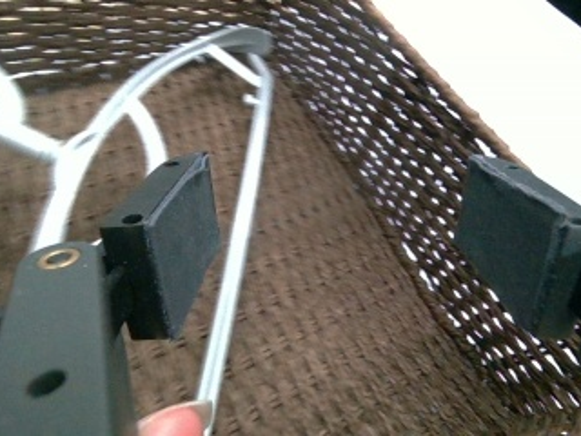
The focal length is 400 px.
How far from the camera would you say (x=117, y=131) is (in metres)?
0.297

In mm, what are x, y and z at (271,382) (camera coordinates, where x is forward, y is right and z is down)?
(218, -10, 90)

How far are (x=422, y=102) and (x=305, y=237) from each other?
115 mm

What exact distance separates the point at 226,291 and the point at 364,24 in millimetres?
188

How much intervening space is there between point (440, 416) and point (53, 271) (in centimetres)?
22.4

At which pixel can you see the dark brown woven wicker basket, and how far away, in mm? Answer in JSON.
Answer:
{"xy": [367, 155], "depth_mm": 287}

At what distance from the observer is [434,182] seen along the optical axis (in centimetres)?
23.3

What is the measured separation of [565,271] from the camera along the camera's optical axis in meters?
0.079

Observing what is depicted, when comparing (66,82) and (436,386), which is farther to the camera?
(66,82)

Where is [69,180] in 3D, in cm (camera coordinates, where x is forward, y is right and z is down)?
(25.9, -13.9, -2.4)

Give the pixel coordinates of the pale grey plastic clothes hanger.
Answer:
(240,226)

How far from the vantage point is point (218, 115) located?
32.5 centimetres

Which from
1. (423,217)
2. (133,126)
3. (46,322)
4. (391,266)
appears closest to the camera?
(46,322)

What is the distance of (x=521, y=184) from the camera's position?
0.091 m

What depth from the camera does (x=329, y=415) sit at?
0.698 feet

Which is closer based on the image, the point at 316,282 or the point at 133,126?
the point at 316,282

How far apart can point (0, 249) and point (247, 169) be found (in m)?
0.157

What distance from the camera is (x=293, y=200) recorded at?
291mm

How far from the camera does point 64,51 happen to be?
0.303 m
